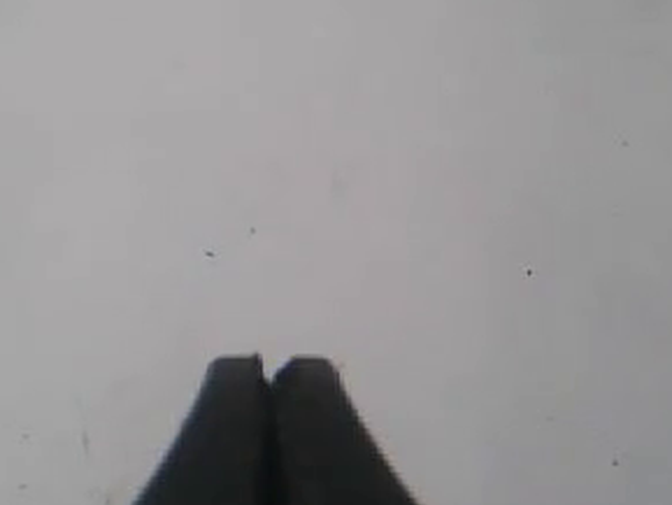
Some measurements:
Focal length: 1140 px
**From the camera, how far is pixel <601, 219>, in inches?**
The camera is 13.4 in from pixel <601, 219>.

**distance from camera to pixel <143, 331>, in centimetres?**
Maybe 29.3 cm.

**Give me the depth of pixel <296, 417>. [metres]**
Somewhere near 0.103 m.

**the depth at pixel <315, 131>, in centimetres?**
Maybe 35.8 cm.

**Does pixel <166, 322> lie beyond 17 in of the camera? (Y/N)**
N

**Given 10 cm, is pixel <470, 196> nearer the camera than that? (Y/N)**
N

